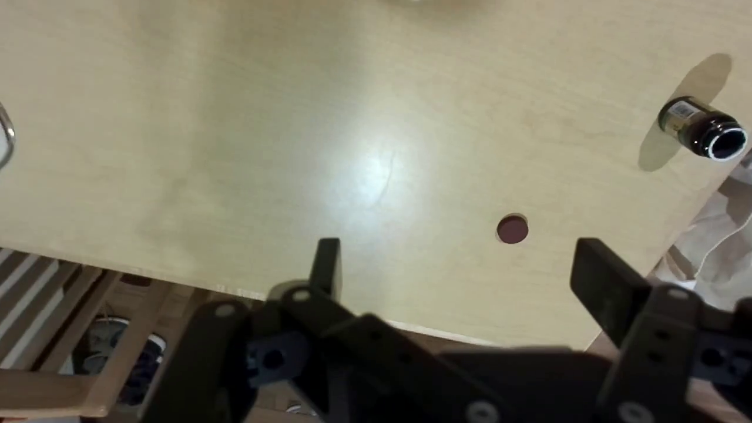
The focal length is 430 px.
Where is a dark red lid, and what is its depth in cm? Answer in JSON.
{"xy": [512, 228], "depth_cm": 58.5}
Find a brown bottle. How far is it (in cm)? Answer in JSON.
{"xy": [700, 126], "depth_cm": 44.4}
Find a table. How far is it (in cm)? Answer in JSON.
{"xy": [252, 194], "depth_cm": 56.5}
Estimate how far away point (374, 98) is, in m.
0.495
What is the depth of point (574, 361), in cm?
9.4
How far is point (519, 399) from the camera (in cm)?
8.3
